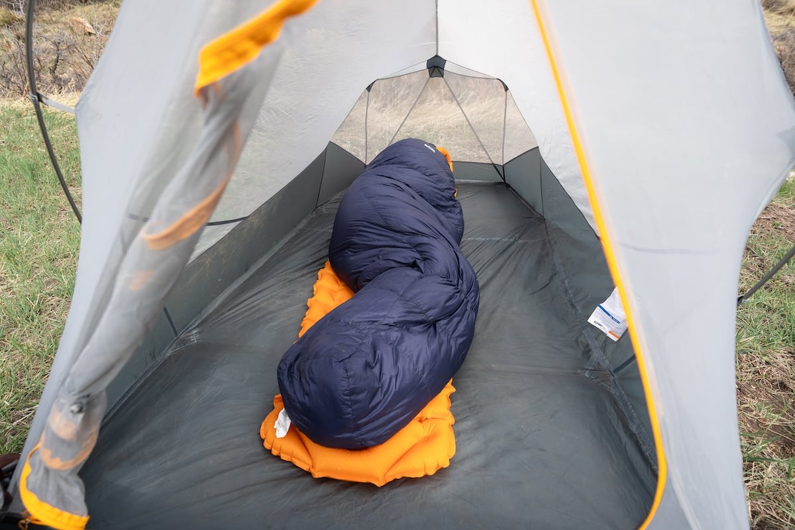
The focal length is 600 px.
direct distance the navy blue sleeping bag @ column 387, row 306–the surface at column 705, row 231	3.1 feet
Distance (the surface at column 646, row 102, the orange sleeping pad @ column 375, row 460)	4.0 feet
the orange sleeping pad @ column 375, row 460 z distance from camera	5.7 feet
